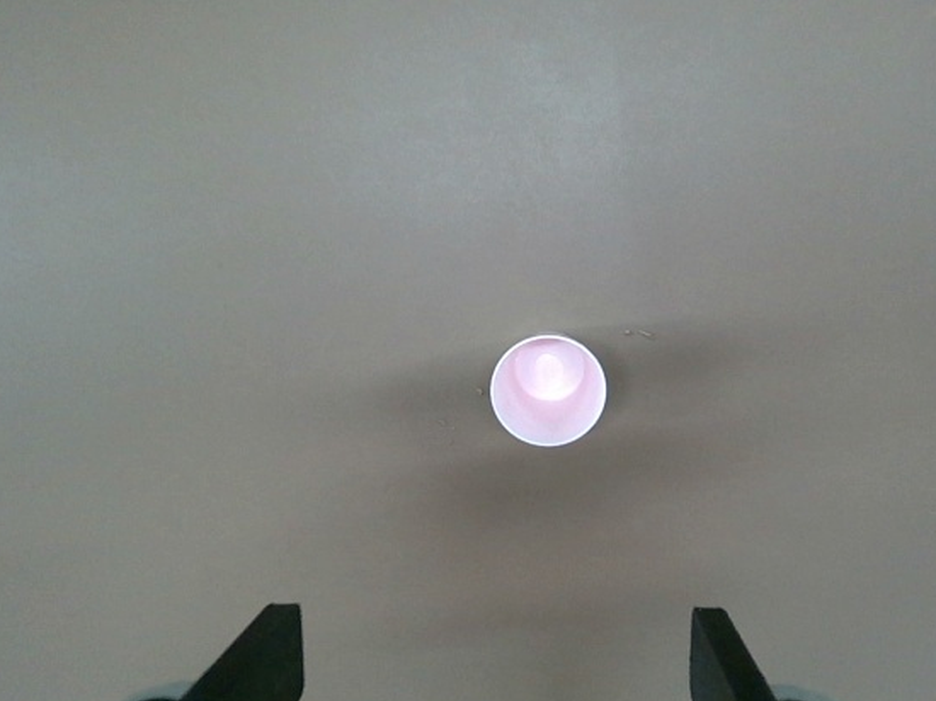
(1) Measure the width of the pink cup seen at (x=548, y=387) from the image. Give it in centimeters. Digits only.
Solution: 8.6
